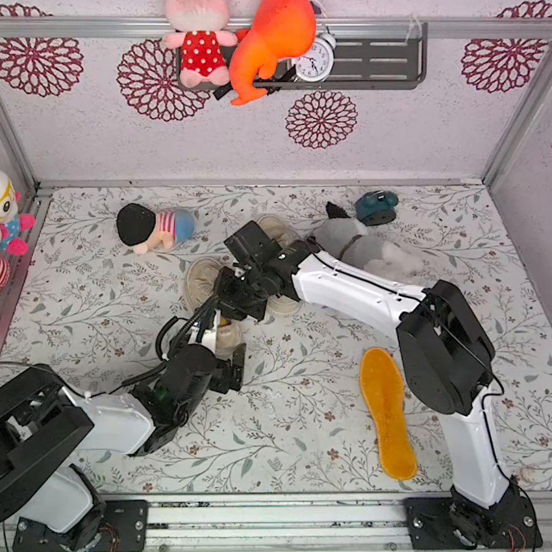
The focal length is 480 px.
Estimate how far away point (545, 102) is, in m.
1.063
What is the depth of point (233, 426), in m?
0.859
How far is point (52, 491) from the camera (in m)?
0.556
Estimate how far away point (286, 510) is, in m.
0.783
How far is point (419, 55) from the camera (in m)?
0.942
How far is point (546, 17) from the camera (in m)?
0.952
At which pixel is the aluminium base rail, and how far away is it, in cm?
(496, 525), 65.0 cm
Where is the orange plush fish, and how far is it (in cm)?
(284, 25), 84.4 cm
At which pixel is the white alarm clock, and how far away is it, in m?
(313, 67), 0.919 m
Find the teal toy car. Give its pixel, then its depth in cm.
(372, 208), 110.4 cm
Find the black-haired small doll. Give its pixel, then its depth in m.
(143, 229), 1.055 m
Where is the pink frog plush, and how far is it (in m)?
(197, 8), 0.838 m
